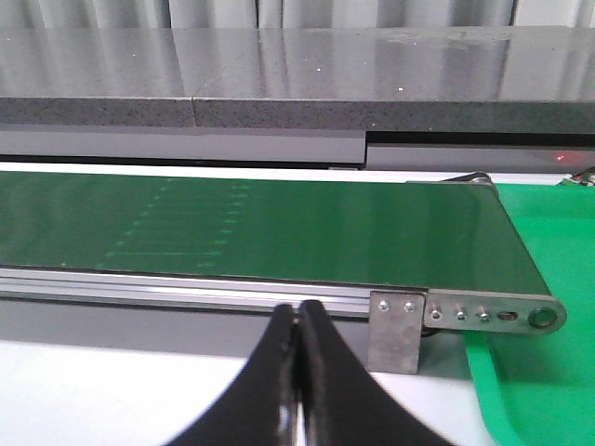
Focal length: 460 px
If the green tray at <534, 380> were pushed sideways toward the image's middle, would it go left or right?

Left.

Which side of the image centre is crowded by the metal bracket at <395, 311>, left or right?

Right.

